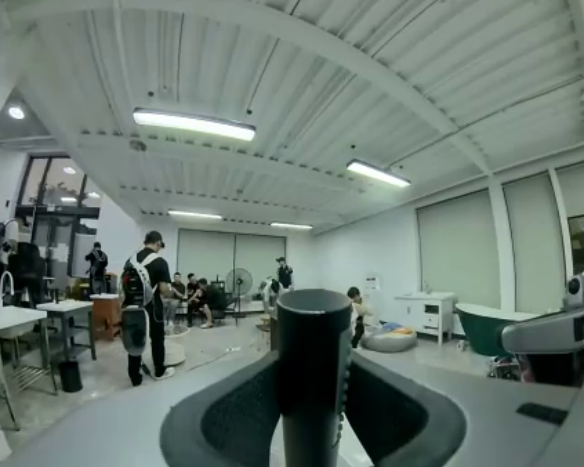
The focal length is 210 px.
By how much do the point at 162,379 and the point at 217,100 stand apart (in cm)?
296.7

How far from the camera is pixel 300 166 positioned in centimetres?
319.6

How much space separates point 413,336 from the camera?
8.777 feet

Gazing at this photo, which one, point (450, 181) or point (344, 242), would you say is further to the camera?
point (344, 242)

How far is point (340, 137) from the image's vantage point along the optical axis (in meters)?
2.486

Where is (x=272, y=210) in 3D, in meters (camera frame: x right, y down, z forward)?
(-0.477, -0.561, 5.108)

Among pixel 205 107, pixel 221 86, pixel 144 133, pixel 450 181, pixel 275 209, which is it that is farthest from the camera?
pixel 275 209

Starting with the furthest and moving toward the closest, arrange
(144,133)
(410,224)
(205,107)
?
(410,224), (144,133), (205,107)

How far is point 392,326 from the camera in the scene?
10.081ft

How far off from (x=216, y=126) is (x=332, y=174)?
210.3cm

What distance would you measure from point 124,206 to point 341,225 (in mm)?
5655

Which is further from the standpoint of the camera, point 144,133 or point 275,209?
point 275,209

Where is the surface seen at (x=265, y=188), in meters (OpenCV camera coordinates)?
(-0.516, -0.879, 4.046)

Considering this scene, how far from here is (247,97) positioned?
1.875 m

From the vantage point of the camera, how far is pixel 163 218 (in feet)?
16.724

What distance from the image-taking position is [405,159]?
274.8cm

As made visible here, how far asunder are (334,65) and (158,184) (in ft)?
12.019

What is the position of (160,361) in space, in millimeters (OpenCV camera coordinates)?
(-1442, 1337, 1815)

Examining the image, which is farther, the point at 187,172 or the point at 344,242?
the point at 344,242

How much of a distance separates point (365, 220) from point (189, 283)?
4.616 m

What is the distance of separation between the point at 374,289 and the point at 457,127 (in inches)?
146.38

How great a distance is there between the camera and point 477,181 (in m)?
2.759

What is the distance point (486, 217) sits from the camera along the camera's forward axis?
2.622m
